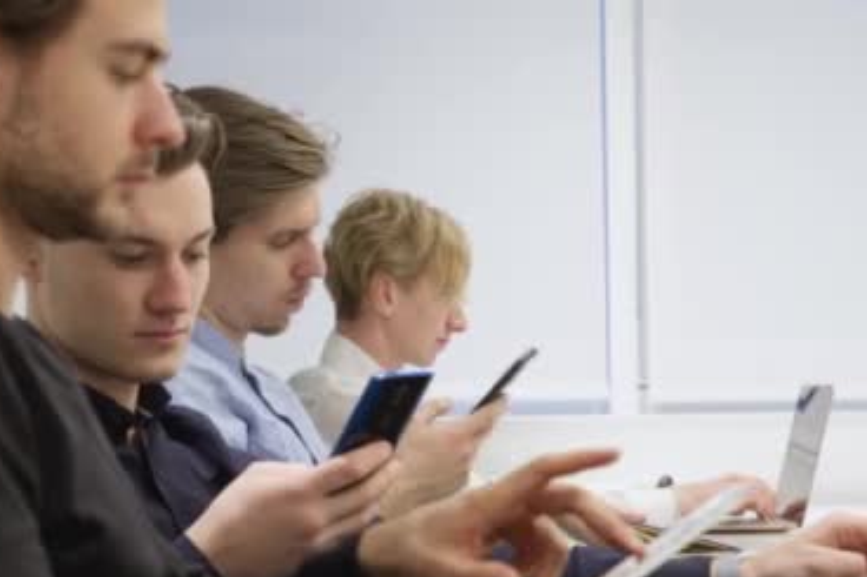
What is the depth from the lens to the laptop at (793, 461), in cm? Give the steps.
Opposite edges: (831, 384), (738, 534)
Actual span across the view ≈ 27.5 cm
Apparent span = √((831 - 738)² + (534 - 384)²) = 176 px
Focal length ≈ 1690 px
Distance = focal length · actual span / apparent span = 1690 · 27.5 / 176 = 264.1 cm
